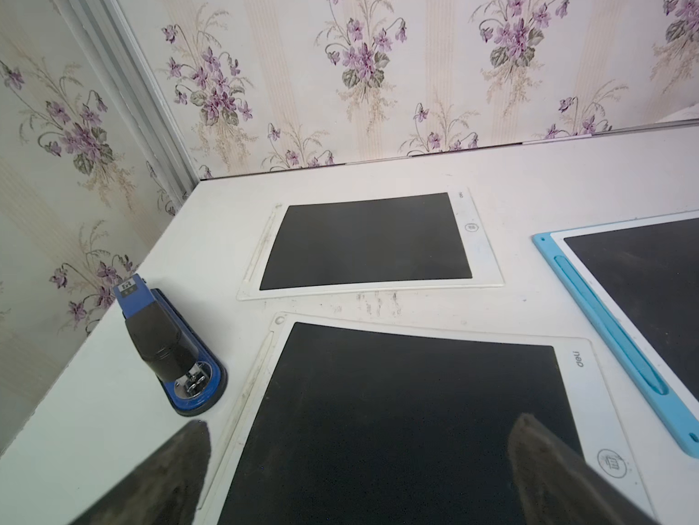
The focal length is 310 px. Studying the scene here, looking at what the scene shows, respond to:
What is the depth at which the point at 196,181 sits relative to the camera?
19.95 inches

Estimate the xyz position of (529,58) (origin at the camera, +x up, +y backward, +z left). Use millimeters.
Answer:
(268, -417, -254)

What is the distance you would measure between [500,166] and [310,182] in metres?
0.261

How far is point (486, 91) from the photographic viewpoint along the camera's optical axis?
0.439 meters

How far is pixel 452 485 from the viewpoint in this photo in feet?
0.567

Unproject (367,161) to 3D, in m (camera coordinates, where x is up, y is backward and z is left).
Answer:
(0.151, -0.489, -0.030)

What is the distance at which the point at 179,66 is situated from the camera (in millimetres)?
415

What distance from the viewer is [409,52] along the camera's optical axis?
15.80 inches

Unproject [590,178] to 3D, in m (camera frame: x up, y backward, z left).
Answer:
(0.093, -0.350, -0.286)

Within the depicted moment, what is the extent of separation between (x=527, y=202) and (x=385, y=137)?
8.94 inches

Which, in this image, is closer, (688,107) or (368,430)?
(368,430)

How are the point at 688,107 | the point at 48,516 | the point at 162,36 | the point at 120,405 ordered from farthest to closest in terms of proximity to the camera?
the point at 688,107 > the point at 162,36 > the point at 120,405 > the point at 48,516

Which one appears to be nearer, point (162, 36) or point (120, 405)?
point (120, 405)

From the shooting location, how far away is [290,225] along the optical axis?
37.5 centimetres

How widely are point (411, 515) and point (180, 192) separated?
1.640ft

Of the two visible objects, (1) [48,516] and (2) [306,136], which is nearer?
(1) [48,516]

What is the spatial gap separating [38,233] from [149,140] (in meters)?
0.189

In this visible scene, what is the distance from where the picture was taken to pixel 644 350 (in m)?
0.204

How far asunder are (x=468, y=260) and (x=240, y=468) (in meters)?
0.238

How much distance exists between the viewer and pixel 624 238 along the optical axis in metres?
0.275

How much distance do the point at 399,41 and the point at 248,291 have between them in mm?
350

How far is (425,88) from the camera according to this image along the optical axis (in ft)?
1.408

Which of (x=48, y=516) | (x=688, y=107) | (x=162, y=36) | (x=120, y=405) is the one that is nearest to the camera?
(x=48, y=516)
